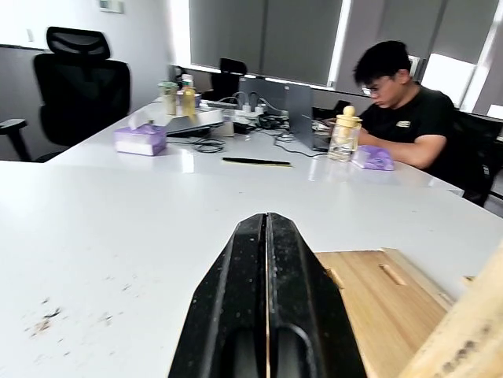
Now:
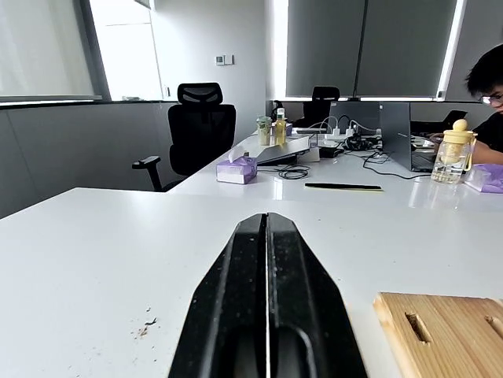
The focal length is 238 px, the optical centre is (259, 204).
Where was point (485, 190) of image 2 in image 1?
[366, 167]
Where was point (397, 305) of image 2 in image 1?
hidden
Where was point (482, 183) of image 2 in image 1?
[364, 161]
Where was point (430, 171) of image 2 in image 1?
[327, 150]
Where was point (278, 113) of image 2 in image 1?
[185, 79]
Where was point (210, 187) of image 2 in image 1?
[108, 157]
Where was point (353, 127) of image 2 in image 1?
[262, 105]
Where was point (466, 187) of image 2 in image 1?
[352, 164]
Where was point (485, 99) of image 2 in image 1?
[366, 91]
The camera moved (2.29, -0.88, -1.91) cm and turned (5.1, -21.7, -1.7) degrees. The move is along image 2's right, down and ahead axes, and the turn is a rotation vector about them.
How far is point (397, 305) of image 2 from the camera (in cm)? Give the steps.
In image 1: hidden, so can't triangulate
Depth by eye ≈ 27.4 cm
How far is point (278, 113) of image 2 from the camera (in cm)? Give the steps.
In image 1: (185, 79)
Lens distortion: small
With the camera's turn undone = (185, 79) rotated by (-5.1, 21.7, 1.7) degrees = (282, 109)
Parallax in x = 282 - 278 = 4 px, too small to triangulate
Depth by eye ≈ 122.7 cm
